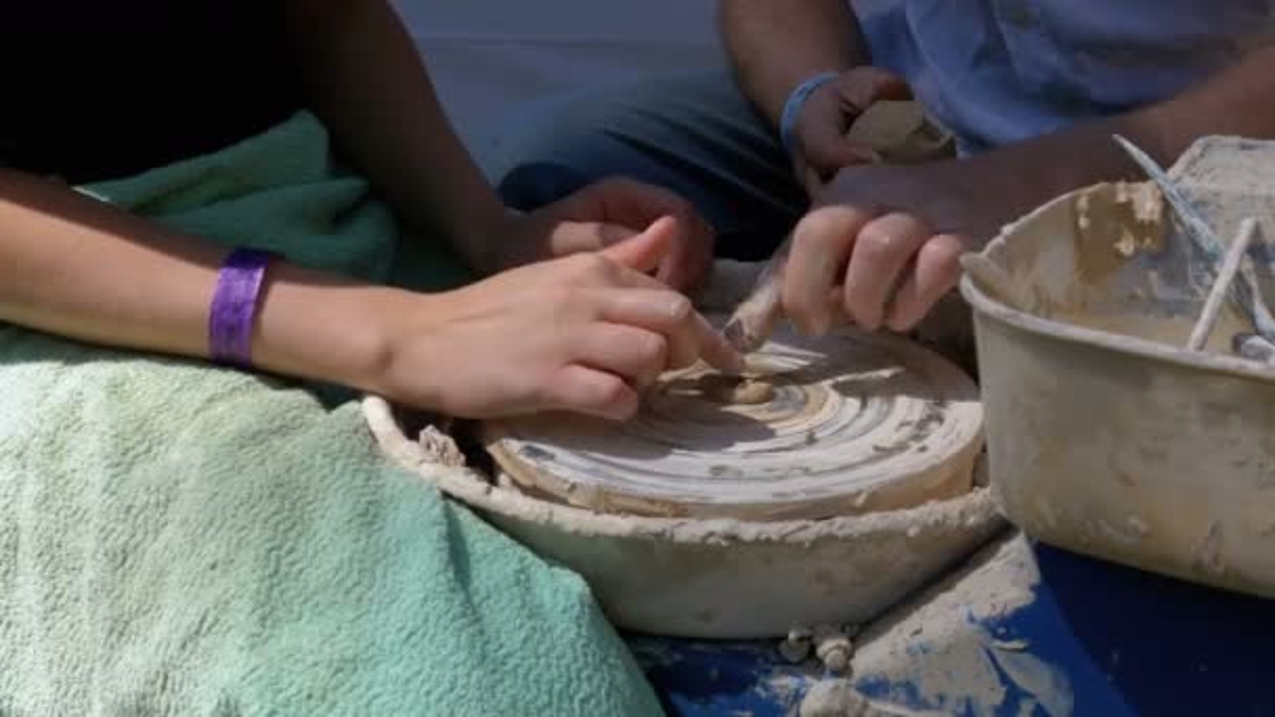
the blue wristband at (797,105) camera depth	5.8 ft.
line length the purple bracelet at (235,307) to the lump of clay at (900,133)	1.5 ft.
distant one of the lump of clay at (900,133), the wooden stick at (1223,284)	The lump of clay.
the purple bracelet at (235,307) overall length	0.2 ft.
